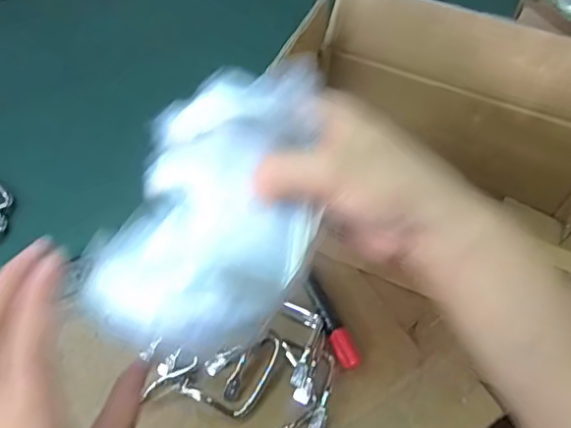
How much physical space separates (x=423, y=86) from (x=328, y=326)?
25.8cm

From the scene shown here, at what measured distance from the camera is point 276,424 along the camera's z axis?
50.2 centimetres

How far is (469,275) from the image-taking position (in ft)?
0.899

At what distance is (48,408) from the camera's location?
25.6 centimetres

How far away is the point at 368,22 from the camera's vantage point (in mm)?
528

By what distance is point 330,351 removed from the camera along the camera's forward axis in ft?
1.755

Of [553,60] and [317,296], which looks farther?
[317,296]

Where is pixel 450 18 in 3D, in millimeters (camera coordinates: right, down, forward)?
(152, -181, 499)

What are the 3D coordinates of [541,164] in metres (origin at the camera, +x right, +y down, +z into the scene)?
(0.268, -0.053, 0.582)

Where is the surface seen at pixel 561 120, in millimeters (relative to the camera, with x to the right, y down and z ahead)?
(264, -90, 526)

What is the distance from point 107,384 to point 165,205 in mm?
101

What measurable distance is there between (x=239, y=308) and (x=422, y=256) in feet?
0.325

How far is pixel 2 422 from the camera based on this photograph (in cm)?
24.8

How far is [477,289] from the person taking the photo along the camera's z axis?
0.904 ft

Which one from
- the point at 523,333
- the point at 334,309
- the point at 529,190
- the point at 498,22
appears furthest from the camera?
the point at 529,190

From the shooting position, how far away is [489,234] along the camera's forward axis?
270 millimetres

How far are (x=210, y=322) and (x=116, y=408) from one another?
8.8cm

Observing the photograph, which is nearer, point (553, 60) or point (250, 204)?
point (250, 204)

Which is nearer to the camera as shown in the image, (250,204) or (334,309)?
(250,204)

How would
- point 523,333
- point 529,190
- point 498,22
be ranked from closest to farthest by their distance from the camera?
point 523,333, point 498,22, point 529,190

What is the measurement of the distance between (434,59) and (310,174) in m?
0.322

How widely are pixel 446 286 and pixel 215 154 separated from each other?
5.38 inches

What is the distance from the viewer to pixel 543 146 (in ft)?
1.839
